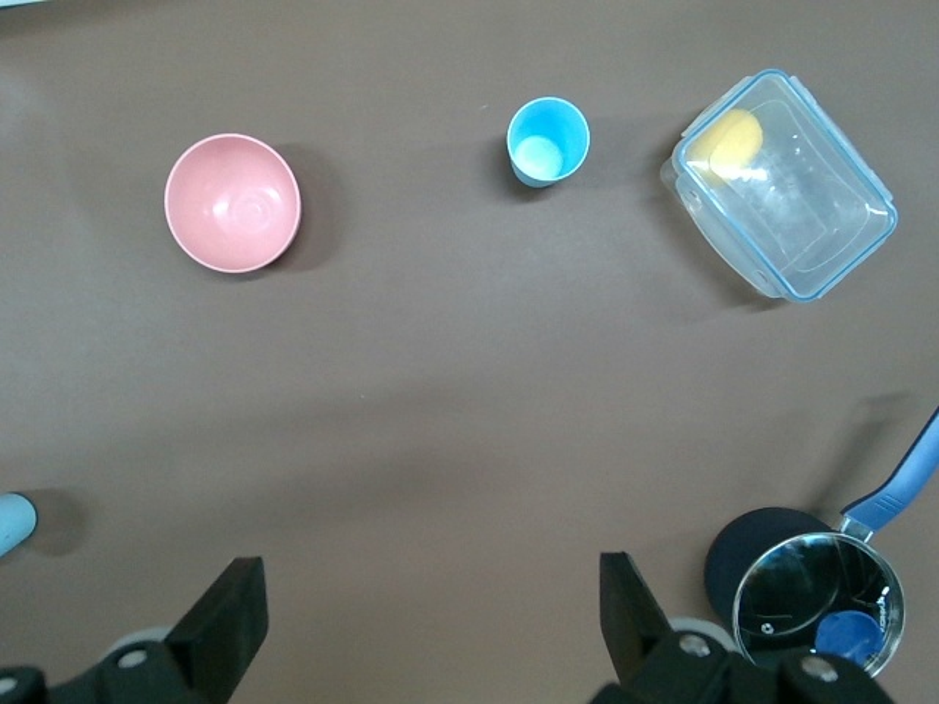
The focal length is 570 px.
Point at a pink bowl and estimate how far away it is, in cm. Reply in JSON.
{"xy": [232, 194], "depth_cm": 58.9}
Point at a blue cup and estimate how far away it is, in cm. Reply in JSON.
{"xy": [549, 132], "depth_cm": 58.1}
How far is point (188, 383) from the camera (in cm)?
62.4
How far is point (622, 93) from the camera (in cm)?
59.6
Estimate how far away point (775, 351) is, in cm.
62.0
